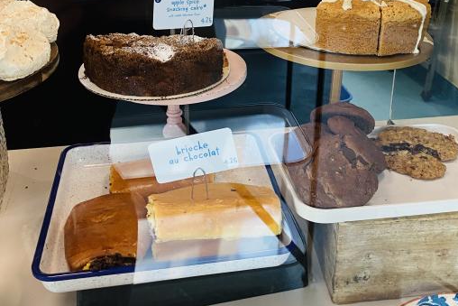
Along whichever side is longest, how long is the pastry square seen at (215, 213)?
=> Roughly 15.7 cm
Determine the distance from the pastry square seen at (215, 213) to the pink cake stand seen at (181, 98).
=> Roughly 19.1 cm
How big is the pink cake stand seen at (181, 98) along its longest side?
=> Roughly 21.5 cm
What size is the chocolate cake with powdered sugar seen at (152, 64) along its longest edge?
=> Roughly 18.9 cm
